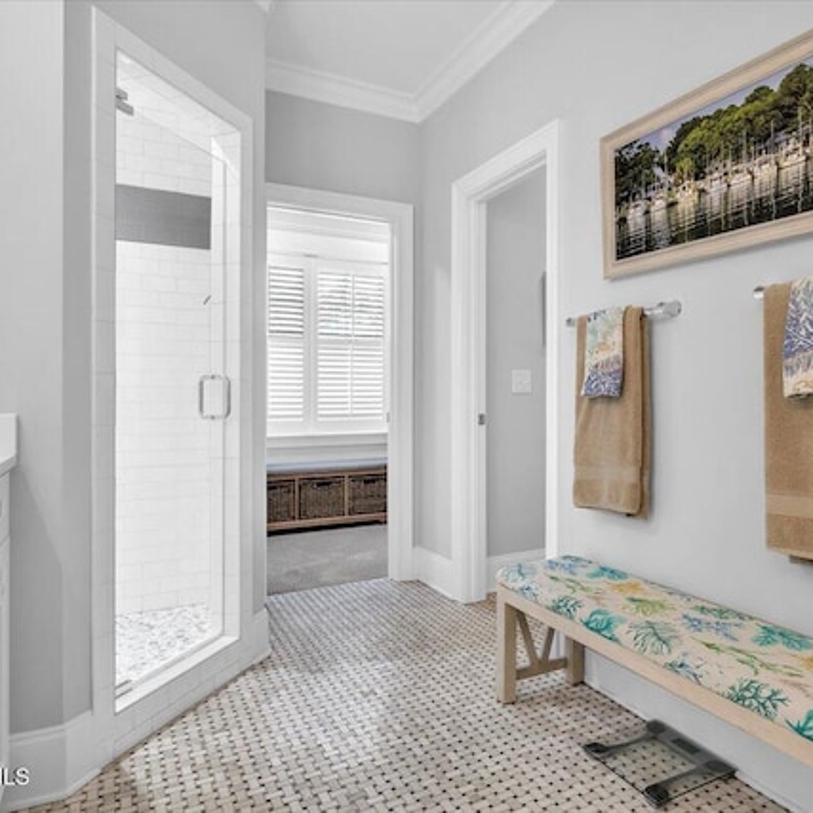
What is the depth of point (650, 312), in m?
2.059
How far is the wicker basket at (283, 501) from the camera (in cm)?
503.1
